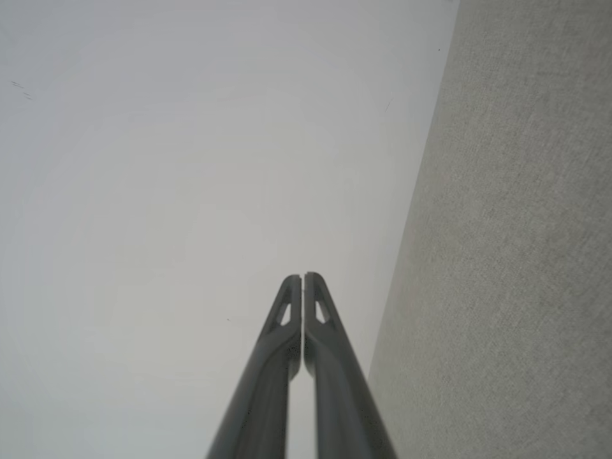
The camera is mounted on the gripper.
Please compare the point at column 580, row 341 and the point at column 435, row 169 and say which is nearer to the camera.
It looks like the point at column 580, row 341 is nearer.

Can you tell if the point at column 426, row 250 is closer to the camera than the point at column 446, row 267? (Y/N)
N.

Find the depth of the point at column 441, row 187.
It's about 31.8cm away.

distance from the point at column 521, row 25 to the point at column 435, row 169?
I get 15.2cm.

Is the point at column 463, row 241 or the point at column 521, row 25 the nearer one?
The point at column 521, row 25 sits closer.

